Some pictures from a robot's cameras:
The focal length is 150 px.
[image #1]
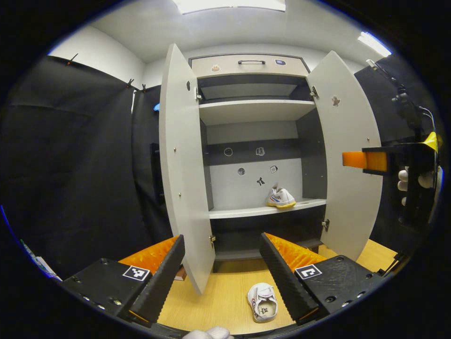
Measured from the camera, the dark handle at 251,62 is 499 millimetres away.
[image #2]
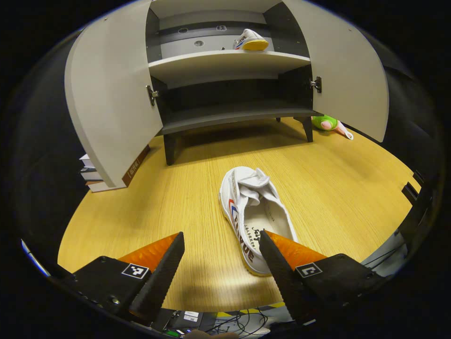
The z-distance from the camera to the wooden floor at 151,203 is 321 millimetres.
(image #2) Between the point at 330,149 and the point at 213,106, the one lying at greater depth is the point at 213,106.
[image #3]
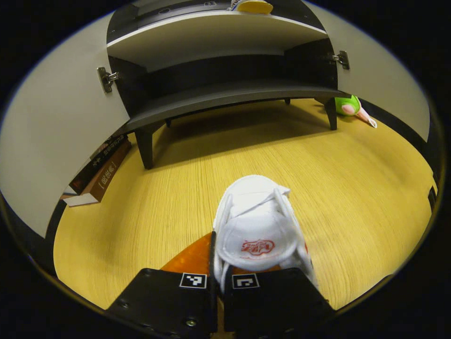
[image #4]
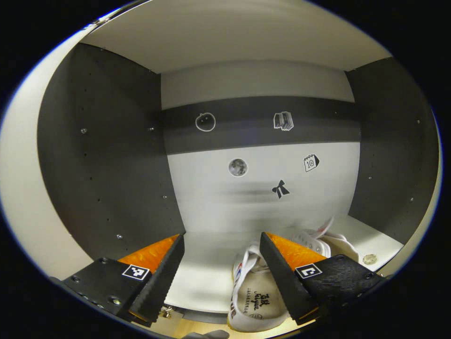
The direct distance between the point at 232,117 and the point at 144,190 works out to 233 millimetres.
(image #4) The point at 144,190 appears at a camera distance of 238 millimetres.
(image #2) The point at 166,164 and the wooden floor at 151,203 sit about 181 millimetres from each other.
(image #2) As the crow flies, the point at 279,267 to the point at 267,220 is 142 millimetres.
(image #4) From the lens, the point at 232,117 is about 291 millimetres away.
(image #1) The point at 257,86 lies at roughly 615 millimetres from the camera.
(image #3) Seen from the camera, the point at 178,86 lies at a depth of 400 millimetres.
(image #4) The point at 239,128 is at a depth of 297 millimetres.
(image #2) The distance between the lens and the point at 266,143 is 479 millimetres.
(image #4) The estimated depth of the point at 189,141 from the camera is 311 millimetres.
